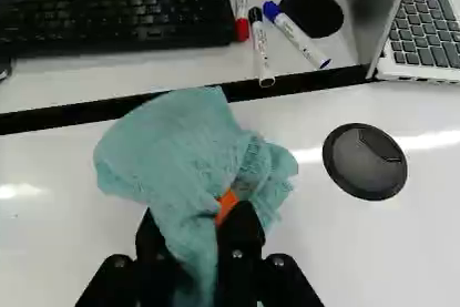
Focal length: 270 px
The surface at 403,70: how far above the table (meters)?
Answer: about 0.016 m
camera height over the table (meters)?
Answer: about 0.275 m
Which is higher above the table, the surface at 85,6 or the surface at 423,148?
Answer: the surface at 85,6
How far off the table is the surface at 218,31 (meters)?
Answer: about 0.025 m
